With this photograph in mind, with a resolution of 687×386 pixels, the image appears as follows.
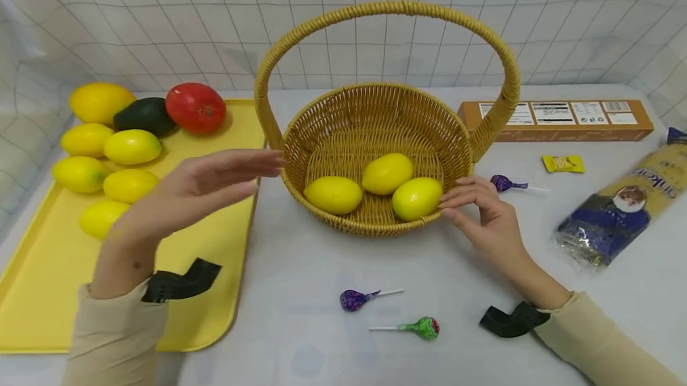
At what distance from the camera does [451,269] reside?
40.8 centimetres

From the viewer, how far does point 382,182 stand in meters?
0.442

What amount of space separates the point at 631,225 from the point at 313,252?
0.411m

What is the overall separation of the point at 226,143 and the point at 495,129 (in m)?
0.409

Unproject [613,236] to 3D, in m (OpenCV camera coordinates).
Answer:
(0.337, 0.060, 0.382)

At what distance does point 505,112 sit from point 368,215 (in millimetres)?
217

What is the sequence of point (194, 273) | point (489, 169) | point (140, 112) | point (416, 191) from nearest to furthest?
point (194, 273), point (416, 191), point (489, 169), point (140, 112)

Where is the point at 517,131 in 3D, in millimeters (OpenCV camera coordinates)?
(270, -106, 486)

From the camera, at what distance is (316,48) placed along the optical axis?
0.517 meters

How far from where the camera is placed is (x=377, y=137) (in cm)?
51.5

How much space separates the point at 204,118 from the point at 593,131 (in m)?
0.593

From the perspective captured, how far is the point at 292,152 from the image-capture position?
1.517 feet

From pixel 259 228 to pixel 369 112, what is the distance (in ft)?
0.842

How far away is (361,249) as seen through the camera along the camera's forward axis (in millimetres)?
433

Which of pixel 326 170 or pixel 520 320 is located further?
pixel 326 170

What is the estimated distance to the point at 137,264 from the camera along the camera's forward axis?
0.299 meters

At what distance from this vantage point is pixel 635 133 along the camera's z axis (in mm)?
468

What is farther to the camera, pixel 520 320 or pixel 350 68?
pixel 350 68

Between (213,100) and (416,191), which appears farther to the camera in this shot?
(213,100)

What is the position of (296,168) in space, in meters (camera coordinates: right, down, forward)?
(-0.068, -0.040, 0.482)

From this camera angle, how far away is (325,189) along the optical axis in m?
0.405

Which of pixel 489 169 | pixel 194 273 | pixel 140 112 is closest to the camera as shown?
pixel 194 273

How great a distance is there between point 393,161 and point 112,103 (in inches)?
17.33
